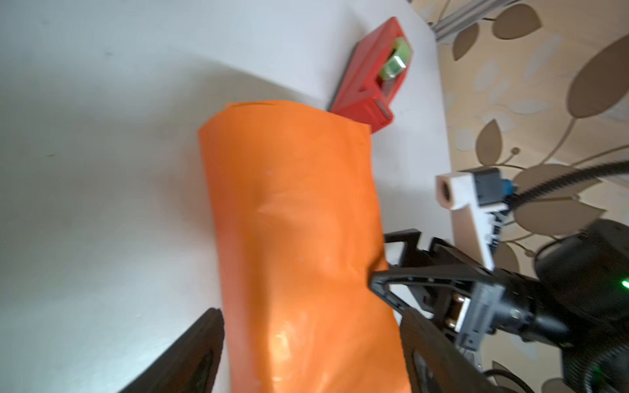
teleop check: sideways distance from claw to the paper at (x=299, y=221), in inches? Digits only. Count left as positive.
+0.3
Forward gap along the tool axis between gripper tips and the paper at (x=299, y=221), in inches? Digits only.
2.4
